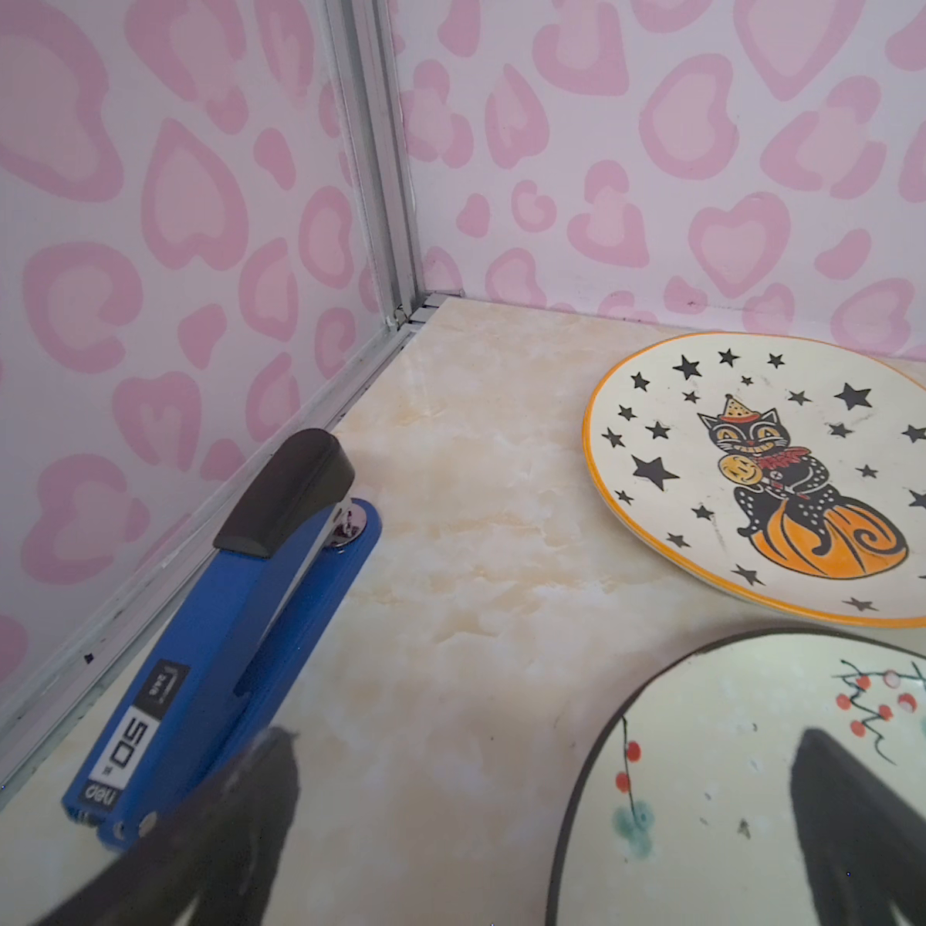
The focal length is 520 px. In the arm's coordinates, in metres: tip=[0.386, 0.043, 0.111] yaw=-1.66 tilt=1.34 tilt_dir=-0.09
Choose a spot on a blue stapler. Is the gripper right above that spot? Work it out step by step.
Blue stapler: pixel (234, 641)
Going straight down, the gripper lands at: (528, 913)
Gap right in the image ≈ -0.105 m
Gap up in the image ≈ 0.066 m
Image right, in the arm's axes = (cos(yaw), sin(yaw)) = (cos(-1.66), sin(-1.66)) = (-0.089, -0.996)
Image up, in the arm's axes = (-sin(yaw), cos(yaw)) = (0.996, -0.089)
Move = gap right * image right + gap up * image up = -0.105 * (-0.089, -0.996) + 0.066 * (0.996, -0.089) = (0.075, 0.099) m
New position = tip + move = (0.386, 0.043) + (0.075, 0.099) = (0.461, 0.142) m
Length of the move = sqrt(0.075^2 + 0.099^2) = 0.124 m
Lined up (within 0.02 m)? 0.124 >= 0.02, so no
